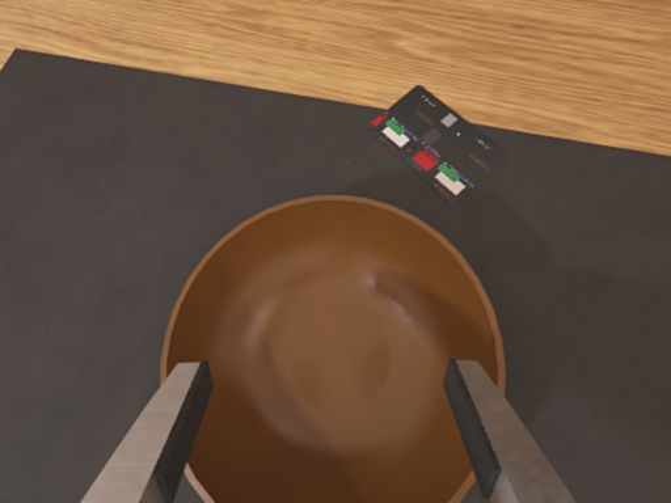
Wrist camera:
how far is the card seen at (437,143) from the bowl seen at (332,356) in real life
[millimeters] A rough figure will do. 161 mm
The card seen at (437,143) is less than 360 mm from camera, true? yes
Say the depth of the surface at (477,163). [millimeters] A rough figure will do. 238 mm
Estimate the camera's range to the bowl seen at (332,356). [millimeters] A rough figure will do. 210 mm
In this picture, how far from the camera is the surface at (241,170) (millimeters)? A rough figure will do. 262 mm
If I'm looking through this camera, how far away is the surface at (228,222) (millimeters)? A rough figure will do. 251 mm
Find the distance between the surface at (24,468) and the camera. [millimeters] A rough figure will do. 219 mm
